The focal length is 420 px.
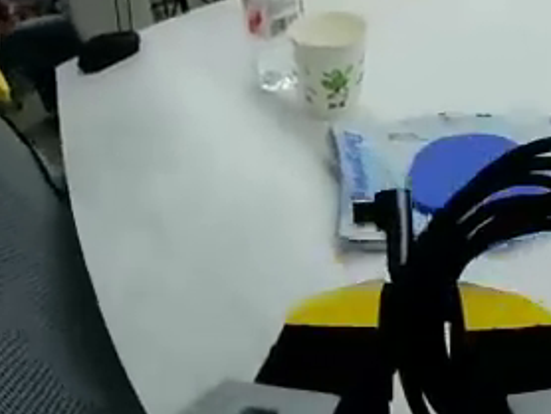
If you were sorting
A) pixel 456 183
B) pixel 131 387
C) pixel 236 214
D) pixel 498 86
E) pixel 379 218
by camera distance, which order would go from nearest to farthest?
pixel 379 218
pixel 131 387
pixel 456 183
pixel 236 214
pixel 498 86

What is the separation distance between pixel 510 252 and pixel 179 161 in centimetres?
28.3

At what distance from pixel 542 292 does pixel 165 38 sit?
0.57 metres

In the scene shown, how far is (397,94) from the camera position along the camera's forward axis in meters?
0.39

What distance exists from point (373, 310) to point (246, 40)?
0.50m

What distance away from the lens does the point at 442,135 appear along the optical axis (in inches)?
12.36

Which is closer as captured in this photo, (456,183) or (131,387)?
(131,387)

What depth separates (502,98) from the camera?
1.168 ft

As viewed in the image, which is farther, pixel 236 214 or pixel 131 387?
pixel 236 214

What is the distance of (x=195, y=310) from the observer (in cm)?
27.0

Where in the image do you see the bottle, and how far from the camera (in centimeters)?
(268, 0), 35.2 centimeters

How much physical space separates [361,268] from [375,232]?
0.03 meters

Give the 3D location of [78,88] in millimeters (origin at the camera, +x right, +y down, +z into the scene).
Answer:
(-282, -137, 519)

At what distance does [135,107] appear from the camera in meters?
0.46

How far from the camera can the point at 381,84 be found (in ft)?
1.33

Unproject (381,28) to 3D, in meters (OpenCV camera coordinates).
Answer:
(0.132, -0.232, 0.497)

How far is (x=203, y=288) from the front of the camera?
0.28 meters

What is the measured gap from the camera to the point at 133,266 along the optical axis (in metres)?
0.30
